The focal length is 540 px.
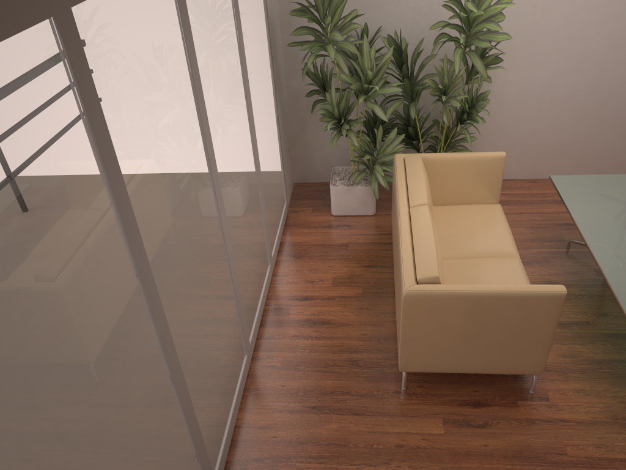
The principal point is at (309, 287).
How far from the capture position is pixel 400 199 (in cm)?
373

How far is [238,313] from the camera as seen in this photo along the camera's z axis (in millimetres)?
3360

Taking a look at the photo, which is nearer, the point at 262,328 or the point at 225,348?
the point at 225,348

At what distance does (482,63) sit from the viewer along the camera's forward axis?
4.05 metres

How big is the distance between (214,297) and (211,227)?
1.20 ft

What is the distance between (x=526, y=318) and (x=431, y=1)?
121 inches

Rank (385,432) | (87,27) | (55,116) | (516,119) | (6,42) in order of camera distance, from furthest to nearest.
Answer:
(516,119) → (385,432) → (87,27) → (55,116) → (6,42)

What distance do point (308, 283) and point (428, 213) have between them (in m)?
1.26

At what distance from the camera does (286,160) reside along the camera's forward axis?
5232 mm

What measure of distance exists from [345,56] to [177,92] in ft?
9.43

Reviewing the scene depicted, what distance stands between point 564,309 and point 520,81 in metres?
2.27

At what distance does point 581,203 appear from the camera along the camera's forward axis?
13.1 feet

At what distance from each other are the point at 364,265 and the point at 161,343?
2638 mm

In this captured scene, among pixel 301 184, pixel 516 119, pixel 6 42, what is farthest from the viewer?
pixel 301 184

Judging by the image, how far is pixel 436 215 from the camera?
4.29 m

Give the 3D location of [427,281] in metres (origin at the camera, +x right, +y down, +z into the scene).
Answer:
(0.65, -0.03, 2.99)

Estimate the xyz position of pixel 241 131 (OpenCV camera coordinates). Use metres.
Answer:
(-0.43, -0.99, 3.43)

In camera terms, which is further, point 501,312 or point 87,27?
point 501,312

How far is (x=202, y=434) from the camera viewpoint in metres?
2.67

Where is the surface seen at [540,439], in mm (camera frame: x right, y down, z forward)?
(1317, 865, 3070)

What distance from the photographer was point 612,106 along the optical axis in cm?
497

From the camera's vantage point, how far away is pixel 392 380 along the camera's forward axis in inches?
137
